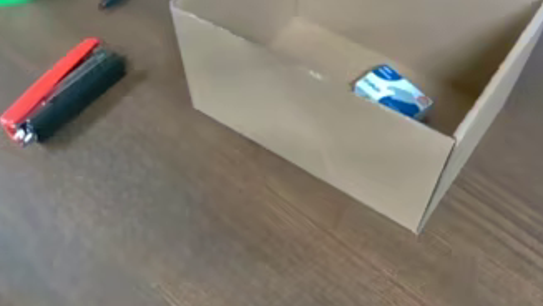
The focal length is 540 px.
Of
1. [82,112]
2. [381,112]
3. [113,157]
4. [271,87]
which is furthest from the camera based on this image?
[82,112]

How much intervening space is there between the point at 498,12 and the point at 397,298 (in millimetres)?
196

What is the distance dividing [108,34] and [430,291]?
1.106 feet

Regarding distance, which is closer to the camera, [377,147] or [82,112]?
[377,147]

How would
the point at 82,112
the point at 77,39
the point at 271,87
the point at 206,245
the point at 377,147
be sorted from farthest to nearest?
the point at 77,39 → the point at 82,112 → the point at 206,245 → the point at 271,87 → the point at 377,147

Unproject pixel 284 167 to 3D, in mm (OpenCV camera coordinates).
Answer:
(9, 11, 386)

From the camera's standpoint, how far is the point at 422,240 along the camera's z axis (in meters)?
0.351

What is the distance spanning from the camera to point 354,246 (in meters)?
0.349

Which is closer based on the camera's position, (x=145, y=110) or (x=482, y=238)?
(x=482, y=238)

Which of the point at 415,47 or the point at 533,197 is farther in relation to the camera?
the point at 415,47

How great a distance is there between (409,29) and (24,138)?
0.300 meters

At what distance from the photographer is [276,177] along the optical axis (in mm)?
382

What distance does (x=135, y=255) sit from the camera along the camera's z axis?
34.9cm

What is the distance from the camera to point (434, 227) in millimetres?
356

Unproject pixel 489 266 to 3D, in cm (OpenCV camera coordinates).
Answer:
(13.8, 7.2, 33.8)

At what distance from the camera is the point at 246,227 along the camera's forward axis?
359 mm

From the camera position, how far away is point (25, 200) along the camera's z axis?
0.376 metres

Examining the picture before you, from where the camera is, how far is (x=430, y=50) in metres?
0.418

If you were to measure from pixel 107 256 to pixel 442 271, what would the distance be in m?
0.217

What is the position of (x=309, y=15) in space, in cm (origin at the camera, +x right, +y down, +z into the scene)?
(3.2, -11.4, 46.7)

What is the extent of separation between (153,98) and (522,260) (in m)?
0.290

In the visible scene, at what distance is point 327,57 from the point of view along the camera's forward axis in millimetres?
449

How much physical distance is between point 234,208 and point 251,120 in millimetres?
62
